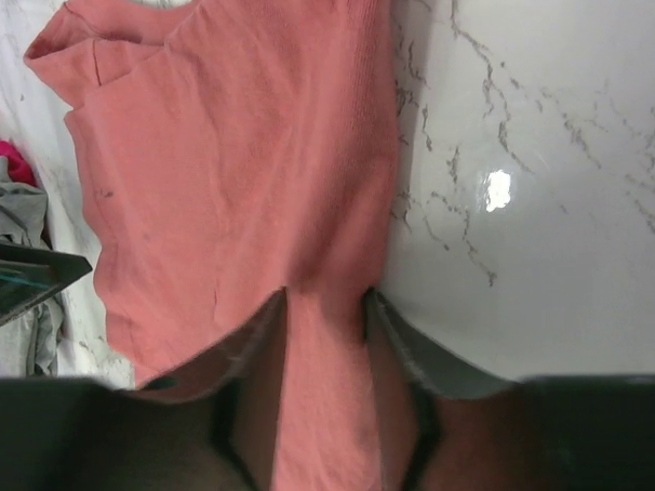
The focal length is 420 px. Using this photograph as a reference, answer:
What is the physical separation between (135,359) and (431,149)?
269mm

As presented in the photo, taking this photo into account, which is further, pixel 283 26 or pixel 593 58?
pixel 283 26

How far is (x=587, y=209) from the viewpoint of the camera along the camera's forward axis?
0.100 m

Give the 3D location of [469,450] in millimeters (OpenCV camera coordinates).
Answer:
(15, 22, 46)

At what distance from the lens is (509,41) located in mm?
102

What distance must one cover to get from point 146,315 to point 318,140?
0.195 meters

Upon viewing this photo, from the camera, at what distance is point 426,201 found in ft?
0.422

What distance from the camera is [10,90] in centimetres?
39.2

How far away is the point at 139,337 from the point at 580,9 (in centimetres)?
29.5

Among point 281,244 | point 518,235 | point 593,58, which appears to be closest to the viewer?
point 593,58

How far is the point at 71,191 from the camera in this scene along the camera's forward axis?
1.140 ft

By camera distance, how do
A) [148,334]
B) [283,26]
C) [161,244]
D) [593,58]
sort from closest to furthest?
[593,58] → [283,26] → [161,244] → [148,334]

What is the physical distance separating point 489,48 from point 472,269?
60 millimetres

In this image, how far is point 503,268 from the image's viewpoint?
11.8 cm

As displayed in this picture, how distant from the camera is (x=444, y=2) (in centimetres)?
11.0

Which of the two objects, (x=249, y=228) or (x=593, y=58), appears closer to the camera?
(x=593, y=58)

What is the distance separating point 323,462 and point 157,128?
17.4cm

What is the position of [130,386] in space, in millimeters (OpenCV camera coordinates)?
(-176, 126, 378)

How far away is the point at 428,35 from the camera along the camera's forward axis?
4.52 inches

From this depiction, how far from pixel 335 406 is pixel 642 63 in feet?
0.466

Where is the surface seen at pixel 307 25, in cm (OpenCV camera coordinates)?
(-0.6, -7.2, 13.6)

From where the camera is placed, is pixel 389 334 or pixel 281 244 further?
pixel 281 244

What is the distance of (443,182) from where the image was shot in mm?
123
